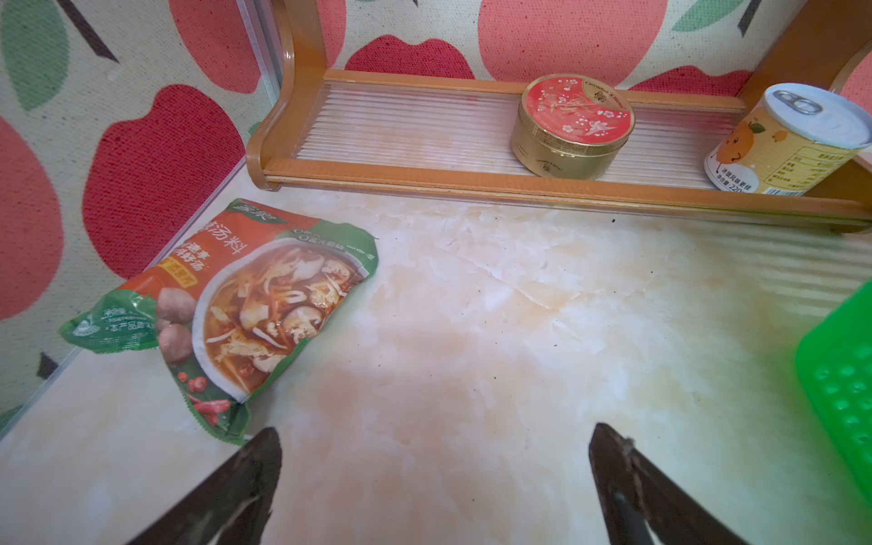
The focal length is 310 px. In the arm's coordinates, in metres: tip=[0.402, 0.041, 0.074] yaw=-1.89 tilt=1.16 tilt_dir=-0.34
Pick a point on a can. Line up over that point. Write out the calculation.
Can: pixel (792, 141)
Going straight down, the gripper lands at: (426, 473)
Offset right in the image: about 0.269 m
Offset up in the image: about 0.188 m
Image right, in the arm's axes = (cos(yaw), sin(yaw)) = (cos(-1.89), sin(-1.89)) = (-0.314, -0.949)
Image up, in the arm's axes = (-sin(yaw), cos(yaw)) = (0.949, -0.314)
Move = offset right * image right + offset up * image up = 0.269 * (-0.314, -0.949) + 0.188 * (0.949, -0.314) = (0.094, -0.314) m
Target = tip + move = (0.402, 0.041) + (0.094, -0.314) = (0.496, -0.273) m
Length of the move = sqrt(0.094^2 + (-0.314)^2) = 0.328 m
Lined up before moving (within 0.02 m)? 0.328 >= 0.02, so no
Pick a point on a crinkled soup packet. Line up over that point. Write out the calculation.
Crinkled soup packet: pixel (245, 293)
Going straight down, the gripper lands at: (426, 473)
Offset right in the image: about -0.104 m
Offset up in the image: about 0.078 m
Image right, in the arm's axes = (cos(yaw), sin(yaw)) = (cos(-1.89), sin(-1.89)) = (-0.314, -0.949)
Image up, in the arm's axes = (-sin(yaw), cos(yaw)) = (0.949, -0.314)
Move = offset right * image right + offset up * image up = -0.104 * (-0.314, -0.949) + 0.078 * (0.949, -0.314) = (0.107, 0.074) m
Target = tip + move = (0.402, 0.041) + (0.107, 0.074) = (0.509, 0.115) m
Length of the move = sqrt(0.107^2 + 0.074^2) = 0.130 m
Lined up before moving (within 0.02 m)? 0.130 >= 0.02, so no
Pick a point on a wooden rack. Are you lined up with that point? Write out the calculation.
Wooden rack: pixel (471, 181)
Going straight down, the gripper lands at: (426, 473)
Offset right in the image: about 0.033 m
Offset up in the image: about 0.175 m
Image right, in the arm's axes = (cos(yaw), sin(yaw)) = (cos(-1.89), sin(-1.89)) = (-0.314, -0.949)
Image up, in the arm's axes = (-sin(yaw), cos(yaw)) = (0.949, -0.314)
Move = offset right * image right + offset up * image up = 0.033 * (-0.314, -0.949) + 0.175 * (0.949, -0.314) = (0.156, -0.086) m
Target = tip + move = (0.402, 0.041) + (0.156, -0.086) = (0.558, -0.045) m
Length of the move = sqrt(0.156^2 + (-0.086)^2) = 0.178 m
Lined up (within 0.02 m)? 0.178 >= 0.02, so no
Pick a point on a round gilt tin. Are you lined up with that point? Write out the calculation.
Round gilt tin: pixel (573, 124)
Going straight down, the gripper lands at: (426, 473)
Offset right in the image: about 0.121 m
Offset up in the image: about 0.226 m
Image right, in the arm's axes = (cos(yaw), sin(yaw)) = (cos(-1.89), sin(-1.89)) = (-0.314, -0.949)
Image up, in the arm's axes = (-sin(yaw), cos(yaw)) = (0.949, -0.314)
Move = offset right * image right + offset up * image up = 0.121 * (-0.314, -0.949) + 0.226 * (0.949, -0.314) = (0.176, -0.186) m
Target = tip + move = (0.402, 0.041) + (0.176, -0.186) = (0.578, -0.145) m
Length of the move = sqrt(0.176^2 + (-0.186)^2) = 0.256 m
Lined up (within 0.02 m)? 0.256 >= 0.02, so no
